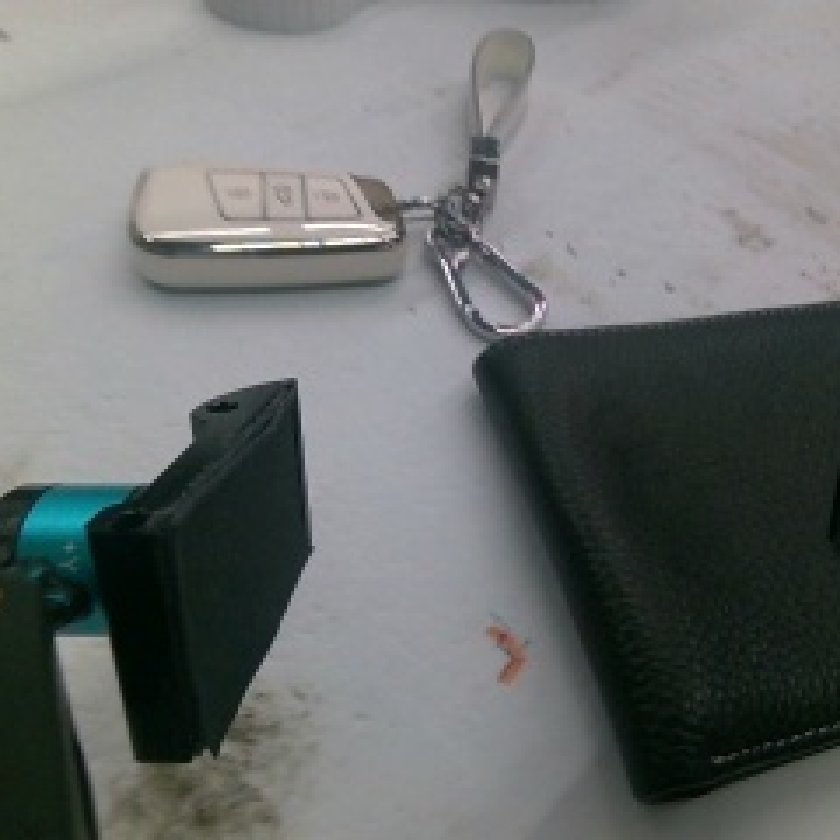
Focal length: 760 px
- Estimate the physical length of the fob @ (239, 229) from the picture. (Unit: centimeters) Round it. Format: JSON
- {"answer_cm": 6}
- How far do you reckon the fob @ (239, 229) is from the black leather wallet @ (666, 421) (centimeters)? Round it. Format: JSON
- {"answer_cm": 11}
